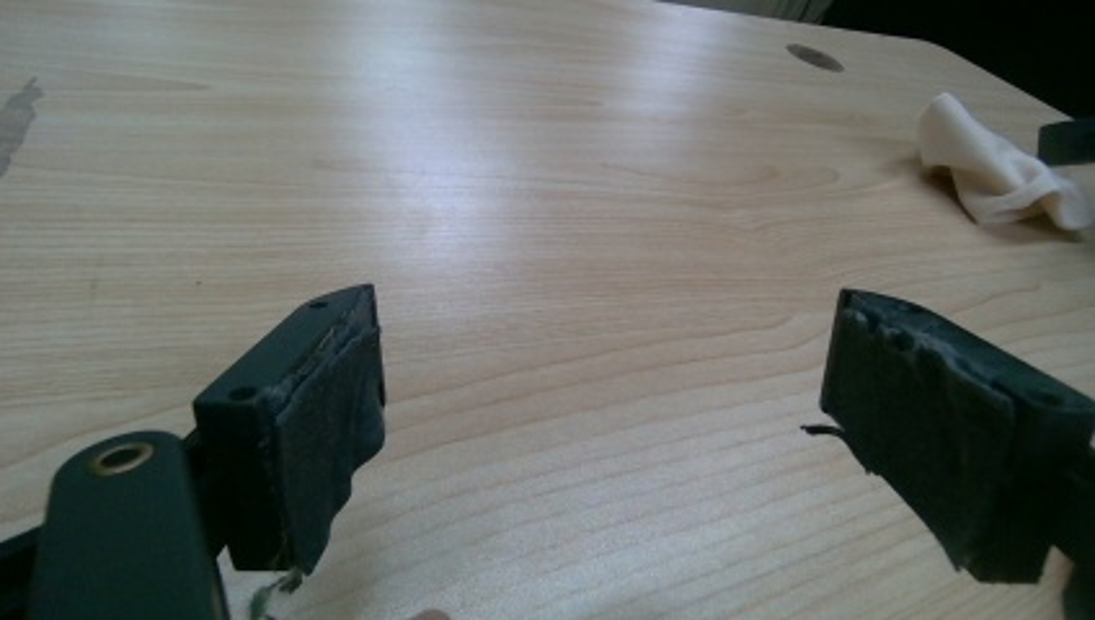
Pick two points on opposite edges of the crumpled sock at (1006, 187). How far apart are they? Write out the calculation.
True size ≈ 10.0 cm
Edge pixels: (920, 127), (1067, 231)
Size in pixels = √((1067 - 920)² + (231 - 127)²) = 180 px
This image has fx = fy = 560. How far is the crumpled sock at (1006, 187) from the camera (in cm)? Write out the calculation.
Depth = focal length · true size / size in pixels = 560 · 10.0 / 180 = 31.1 cm
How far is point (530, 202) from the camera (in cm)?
21.1
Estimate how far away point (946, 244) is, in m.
0.271
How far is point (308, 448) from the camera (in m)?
0.072
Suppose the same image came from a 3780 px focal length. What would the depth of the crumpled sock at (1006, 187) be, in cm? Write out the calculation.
Depth = focal length · true size / size in pixels = 3780 · 10.0 / 180 = 210.0 cm
